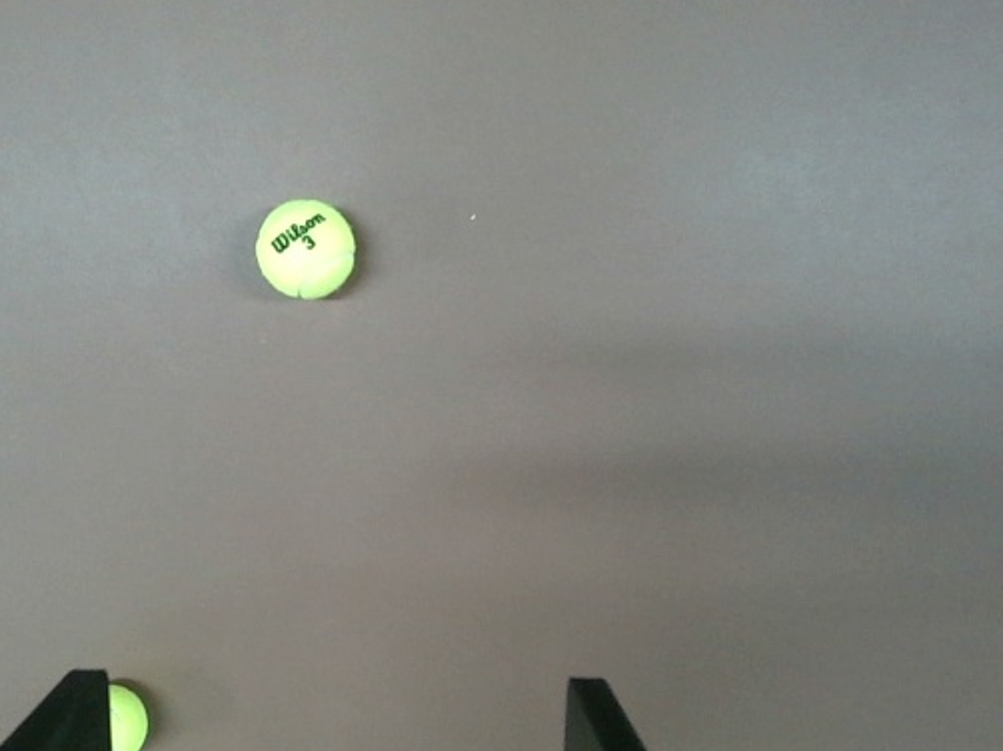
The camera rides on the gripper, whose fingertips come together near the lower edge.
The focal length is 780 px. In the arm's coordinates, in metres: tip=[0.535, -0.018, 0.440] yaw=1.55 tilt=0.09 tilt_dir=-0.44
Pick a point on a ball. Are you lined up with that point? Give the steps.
Ball: at (304, 238)
Where the gripper would land: (395, 411)
Error right in the picture ~ -0.058 m
Error up in the picture ~ 0.129 m
Picture right, in the arm's axes = (cos(yaw), sin(yaw)) = (cos(1.55), sin(1.55)) = (0.021, 1.000)
Picture up, in the arm's axes = (-sin(yaw), cos(yaw)) = (-1.000, 0.021)
Move = error right * picture right + error up * picture up = -0.058 * (0.021, 1.000) + 0.129 * (-1.000, 0.021) = (-0.130, -0.055) m
New position = tip + move = (0.535, -0.018) + (-0.130, -0.055) = (0.405, -0.073) m
Length of the move = sqrt((-0.130)**2 + (-0.055)**2) = 0.141 m
Lined up (within 0.02 m)? 0.141 >= 0.02, so no
